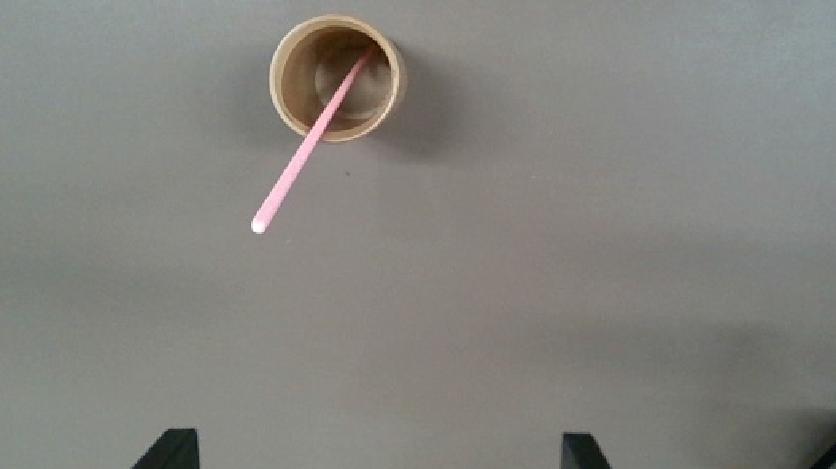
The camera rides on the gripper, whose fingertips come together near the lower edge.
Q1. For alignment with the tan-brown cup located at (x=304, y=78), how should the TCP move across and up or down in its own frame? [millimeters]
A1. Left 77 millimeters, then up 132 millimeters

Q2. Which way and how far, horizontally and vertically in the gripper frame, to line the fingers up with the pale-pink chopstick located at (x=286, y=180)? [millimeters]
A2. Left 67 millimeters, then up 62 millimeters

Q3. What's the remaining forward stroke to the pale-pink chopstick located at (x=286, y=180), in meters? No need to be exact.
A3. 0.20 meters

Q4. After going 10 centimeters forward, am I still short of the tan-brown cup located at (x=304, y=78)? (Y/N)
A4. Y

